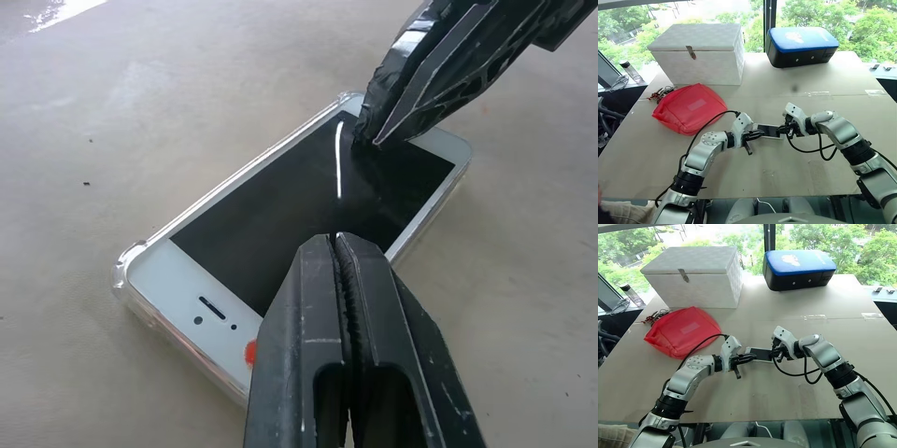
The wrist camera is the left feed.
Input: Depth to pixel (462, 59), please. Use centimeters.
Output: about 11.6 centimeters
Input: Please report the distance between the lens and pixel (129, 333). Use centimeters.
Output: about 10.9 centimeters
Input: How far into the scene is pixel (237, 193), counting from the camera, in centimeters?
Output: about 12.7 centimeters
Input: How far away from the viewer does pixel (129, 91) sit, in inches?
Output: about 6.5 inches
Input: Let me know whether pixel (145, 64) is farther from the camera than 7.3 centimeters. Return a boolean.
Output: true
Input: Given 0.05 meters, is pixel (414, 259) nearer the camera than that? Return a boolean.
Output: false
